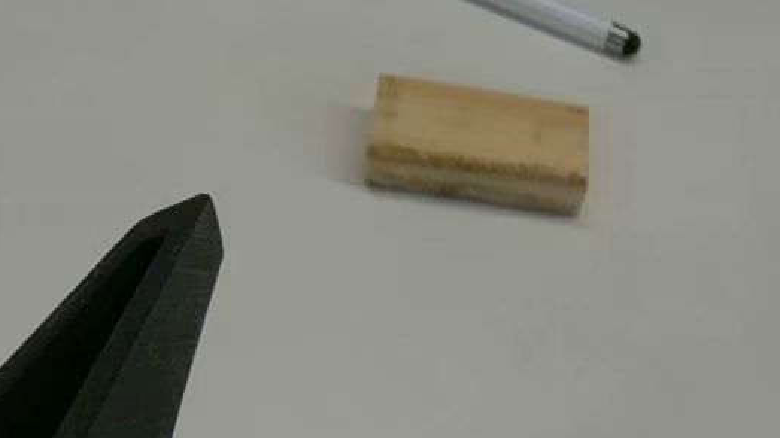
The real width of the wooden block at (x=464, y=140) is roughly 2.9 cm.
The wooden block at (x=464, y=140) has a depth from the camera of 25.2 cm.
A ruler laid along the wooden block at (x=464, y=140) would read about 5.7 cm.
